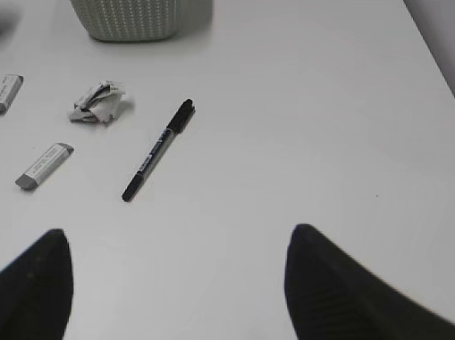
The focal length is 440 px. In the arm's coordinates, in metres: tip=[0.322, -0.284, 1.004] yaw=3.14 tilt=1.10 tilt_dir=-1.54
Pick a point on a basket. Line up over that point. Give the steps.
Basket: pixel (122, 7)
Spot straight below the gripper: below the picture
Offset right in the picture ≈ -0.070 m
Offset up in the picture ≈ 0.400 m
Picture right, in the arm's axes = (cos(yaw), sin(yaw)) = (cos(3.14), sin(3.14)) = (-1.000, 0.002)
Picture up, in the arm's axes = (-sin(yaw), cos(yaw)) = (-0.002, -1.000)
Move = offset right * picture right + offset up * picture up = -0.070 * (-1.000, 0.002) + 0.400 * (-0.002, -1.000) = (0.069, -0.400) m
Target = tip + move = (0.322, -0.284) + (0.069, -0.400) = (0.391, -0.684) m
Length of the move = sqrt(0.069^2 + (-0.400)^2) = 0.406 m
Lined up already (within 0.02 m)? 0.406 >= 0.02, so no
